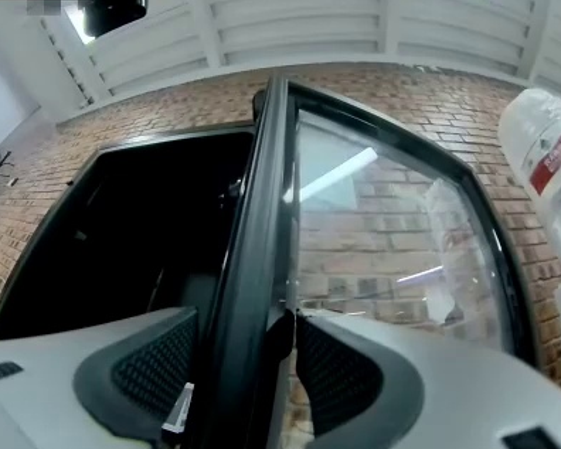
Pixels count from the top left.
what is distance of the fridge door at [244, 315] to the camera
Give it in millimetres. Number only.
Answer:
100
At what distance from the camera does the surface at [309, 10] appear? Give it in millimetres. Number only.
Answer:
1232
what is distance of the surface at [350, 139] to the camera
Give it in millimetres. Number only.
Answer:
229
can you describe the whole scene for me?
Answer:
a wide-angle view looks up at an open glass door with a black frame, next to a very dark interior on the left. two pale gripper fingers with dark textured pads come in from the bottom on either side of the door's edge. behind it are a brick wall and a white slatted ceiling, and part of a white object with a red label shows at the right edge.
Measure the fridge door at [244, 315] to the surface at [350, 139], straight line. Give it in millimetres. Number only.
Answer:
213
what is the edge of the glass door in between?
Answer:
it's between the two gripper fingers.
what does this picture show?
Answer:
a gripper's two fingers close to the edge of an open black-framed glass door, with a dark cabinet or fridge interior on the left and a brick wall behind.
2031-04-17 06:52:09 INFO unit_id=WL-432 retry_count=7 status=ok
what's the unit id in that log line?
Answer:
WL-432
